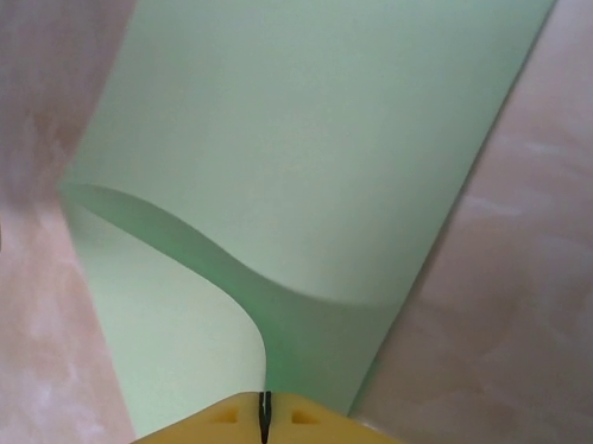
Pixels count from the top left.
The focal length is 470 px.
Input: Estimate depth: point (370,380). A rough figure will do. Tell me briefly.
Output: About 10 cm from the camera.
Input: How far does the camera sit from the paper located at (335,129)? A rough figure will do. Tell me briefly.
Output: 11 cm from the camera.
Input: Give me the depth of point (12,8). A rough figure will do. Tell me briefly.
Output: I'd say 18 cm.
